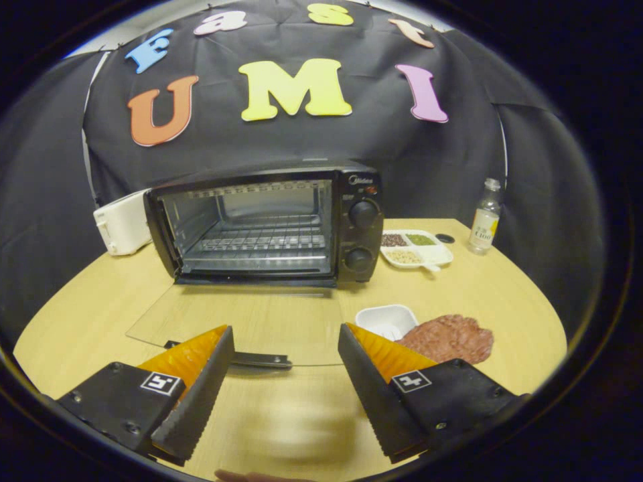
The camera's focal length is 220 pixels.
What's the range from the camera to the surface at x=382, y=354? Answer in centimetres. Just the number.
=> 10.0
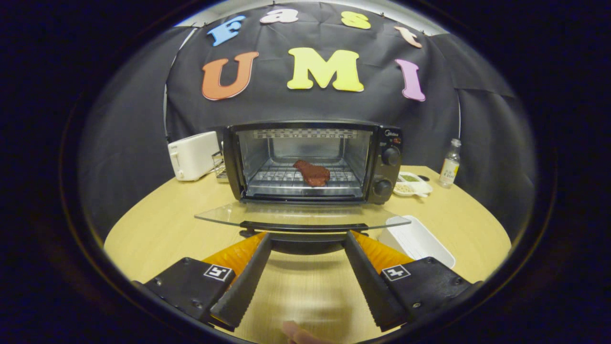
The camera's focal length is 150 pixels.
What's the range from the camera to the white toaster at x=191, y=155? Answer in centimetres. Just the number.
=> 39.7
